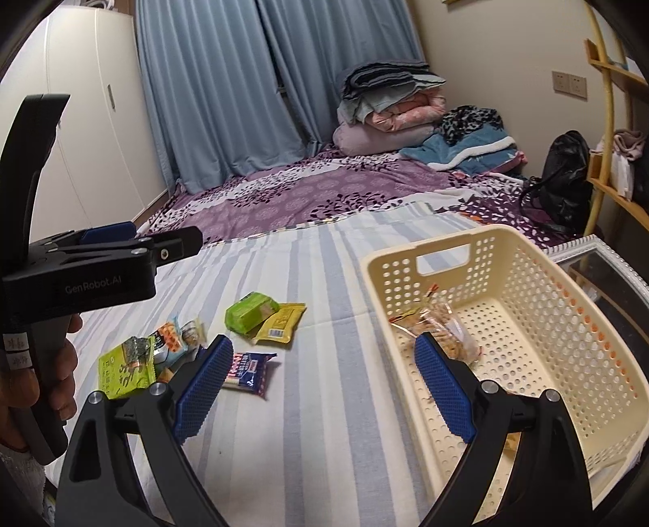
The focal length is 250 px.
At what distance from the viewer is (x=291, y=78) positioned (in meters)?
1.149

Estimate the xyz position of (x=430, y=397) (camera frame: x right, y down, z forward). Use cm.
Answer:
(10.5, 12.9, 20.6)

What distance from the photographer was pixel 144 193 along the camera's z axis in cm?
116.2

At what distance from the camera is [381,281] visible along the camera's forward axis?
0.253 metres

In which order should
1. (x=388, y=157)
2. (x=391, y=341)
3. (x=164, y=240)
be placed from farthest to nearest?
(x=388, y=157)
(x=391, y=341)
(x=164, y=240)

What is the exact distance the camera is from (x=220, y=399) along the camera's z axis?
0.826ft

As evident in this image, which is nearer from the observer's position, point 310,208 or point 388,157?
point 310,208

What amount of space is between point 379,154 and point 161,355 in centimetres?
133.5

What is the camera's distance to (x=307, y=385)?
0.253m

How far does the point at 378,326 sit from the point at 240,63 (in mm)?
1591

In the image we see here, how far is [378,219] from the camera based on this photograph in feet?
2.253

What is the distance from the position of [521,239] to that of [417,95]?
1218mm

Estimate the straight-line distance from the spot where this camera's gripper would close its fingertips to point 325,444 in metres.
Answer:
0.145

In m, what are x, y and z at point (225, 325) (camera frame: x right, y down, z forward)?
(-0.152, 0.090, 0.360)

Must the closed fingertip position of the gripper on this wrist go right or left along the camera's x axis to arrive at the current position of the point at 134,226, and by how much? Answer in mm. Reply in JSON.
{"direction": "left", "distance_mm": 176}

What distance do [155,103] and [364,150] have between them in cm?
138.6

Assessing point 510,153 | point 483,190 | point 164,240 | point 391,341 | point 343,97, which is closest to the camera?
point 164,240

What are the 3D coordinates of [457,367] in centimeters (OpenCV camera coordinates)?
(5.1, 3.8, 8.0)

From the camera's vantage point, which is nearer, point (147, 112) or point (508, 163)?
point (508, 163)

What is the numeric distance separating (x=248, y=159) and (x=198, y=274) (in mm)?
1162

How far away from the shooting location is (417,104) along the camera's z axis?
1.051m

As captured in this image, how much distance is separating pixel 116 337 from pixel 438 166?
1259 millimetres

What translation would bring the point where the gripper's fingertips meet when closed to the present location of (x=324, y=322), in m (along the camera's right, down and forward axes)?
(0.000, 0.036, 0.196)

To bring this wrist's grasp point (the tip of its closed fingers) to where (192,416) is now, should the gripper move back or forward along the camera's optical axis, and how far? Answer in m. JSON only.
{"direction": "back", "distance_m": 0.062}

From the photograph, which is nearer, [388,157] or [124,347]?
[124,347]

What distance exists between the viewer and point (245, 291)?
0.427m

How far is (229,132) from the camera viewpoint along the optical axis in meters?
1.312
